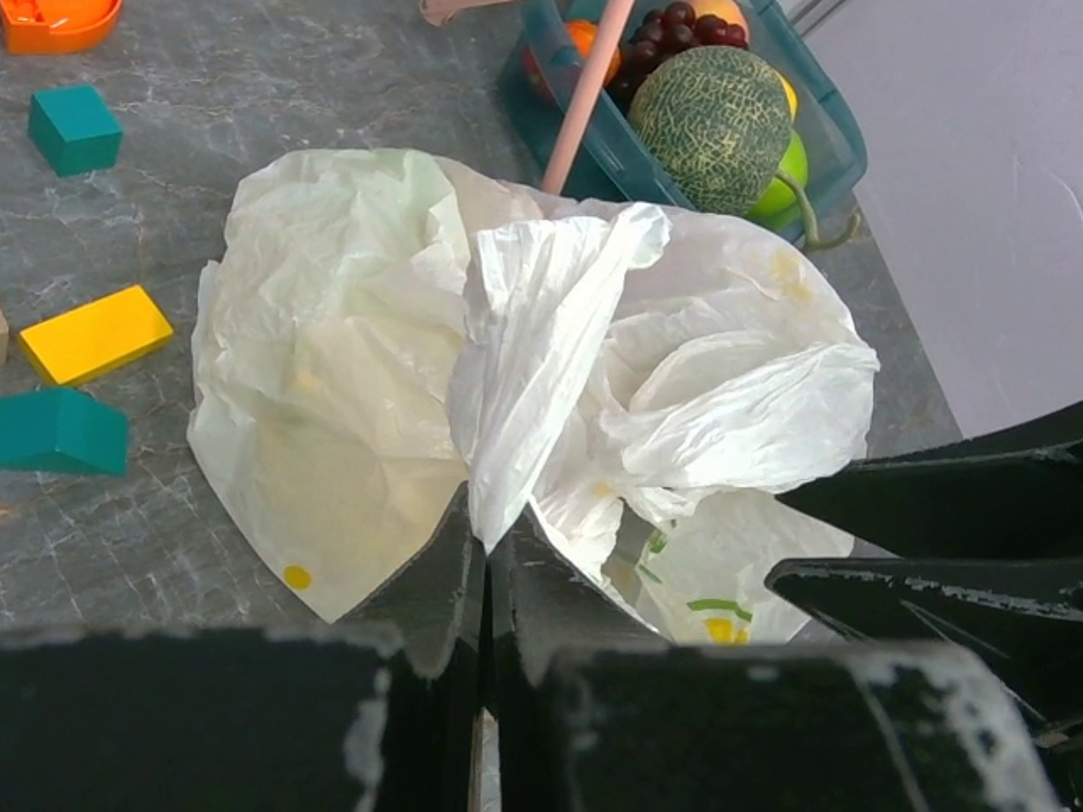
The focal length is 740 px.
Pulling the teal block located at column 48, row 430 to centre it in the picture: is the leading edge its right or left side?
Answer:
right
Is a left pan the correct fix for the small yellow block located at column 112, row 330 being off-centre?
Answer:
yes
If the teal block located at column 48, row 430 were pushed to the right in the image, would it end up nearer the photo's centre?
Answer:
yes
